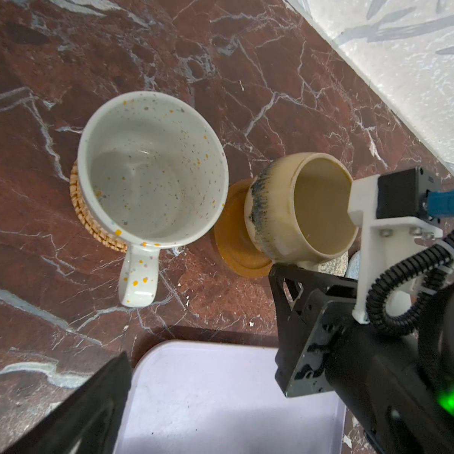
Q1. Would the white mug get closer to the centre if the camera's view shifted left?
Options: yes | no
A1. yes

Q2. After a top-bottom mirror of this image, would the white mug sit in the right or left half?
Options: right | left
A2. left

